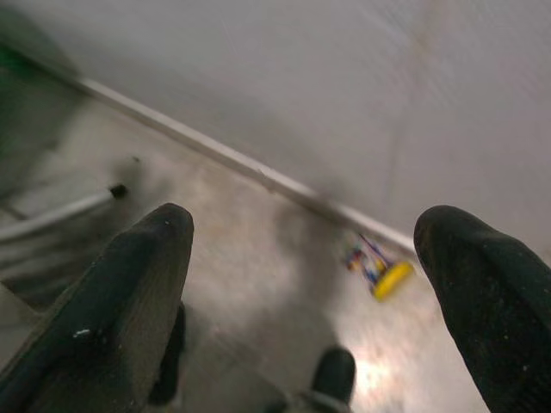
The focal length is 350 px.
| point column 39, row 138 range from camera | 35.7 inches |
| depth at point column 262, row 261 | 27.5 inches |
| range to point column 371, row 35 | 8.8 inches |
